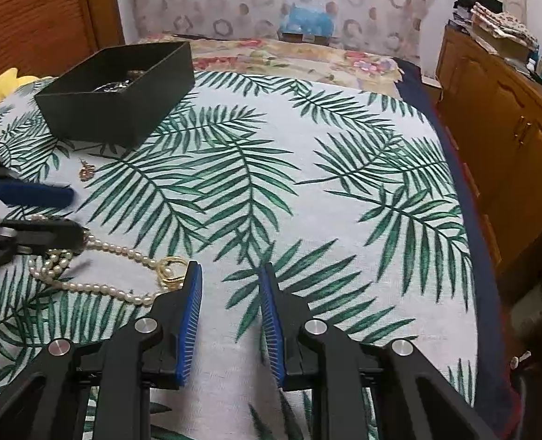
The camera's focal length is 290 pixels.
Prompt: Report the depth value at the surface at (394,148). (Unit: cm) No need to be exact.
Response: 24 cm

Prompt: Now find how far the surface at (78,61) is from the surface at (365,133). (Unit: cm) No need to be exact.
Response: 141 cm

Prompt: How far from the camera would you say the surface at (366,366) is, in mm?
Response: 70 mm

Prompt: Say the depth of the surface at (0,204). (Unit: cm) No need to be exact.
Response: 18 cm

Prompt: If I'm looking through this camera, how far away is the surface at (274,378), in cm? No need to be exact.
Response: 12 cm

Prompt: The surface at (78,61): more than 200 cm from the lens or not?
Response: nope

